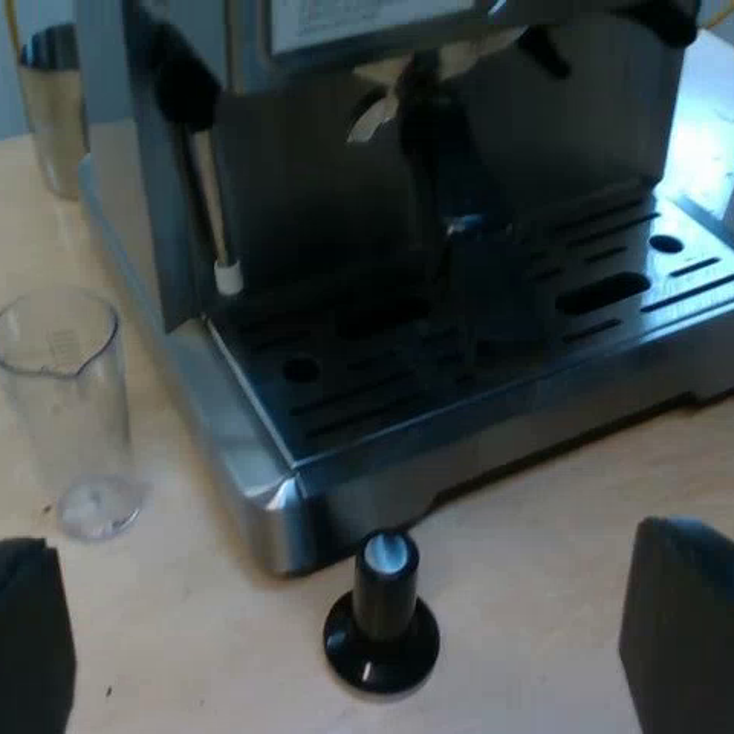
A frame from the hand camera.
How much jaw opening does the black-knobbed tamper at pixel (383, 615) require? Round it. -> Around 0.04 m, I'd say.
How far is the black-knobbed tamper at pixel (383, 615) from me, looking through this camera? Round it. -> The black-knobbed tamper at pixel (383, 615) sits about 0.36 m away.
